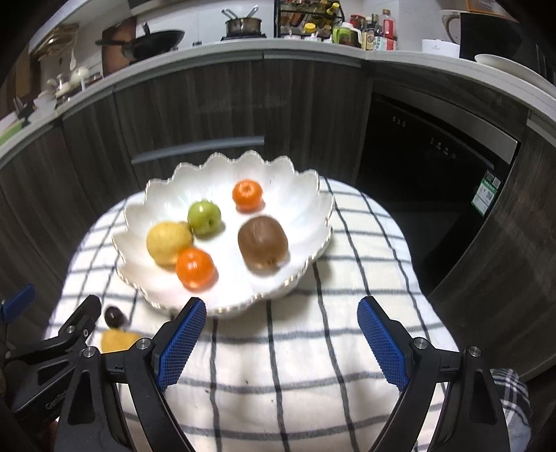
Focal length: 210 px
Of point (x=422, y=119) and point (x=235, y=77), the one sitting further away is point (x=235, y=77).
In this image, the depth of point (x=256, y=163) is roughly 34.8 centimetres.
Measured point to point, point (x=352, y=172) and point (x=422, y=119) are 50.2 centimetres apart.
The 3D distance between point (x=256, y=163) and point (x=235, y=77) comes to 50.3 centimetres.
Between point (x=352, y=172) and point (x=253, y=131), the lens is nearest to point (x=253, y=131).
The camera is separated from point (x=234, y=284) by 24.3 centimetres.
